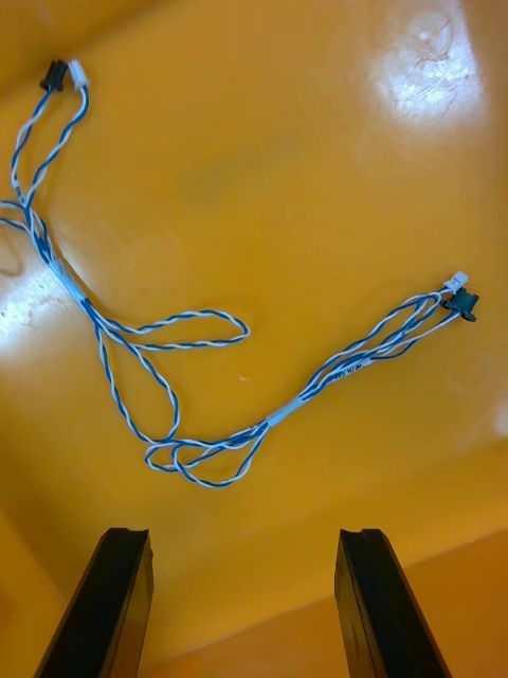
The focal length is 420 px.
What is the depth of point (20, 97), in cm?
15.8
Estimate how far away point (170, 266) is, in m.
0.172
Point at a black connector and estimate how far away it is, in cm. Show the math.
Pixel: (55, 76)
Edge pixels: (50, 87), (63, 62)
Apparent span = sqrt((63 - 50)^2 + (87 - 62)^2) = 28 px
Actual span: about 1.0 cm
Distance = focal length * actual span / apparent span = 420 * 1.0 / 28 = 15.0 cm
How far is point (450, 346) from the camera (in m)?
0.178
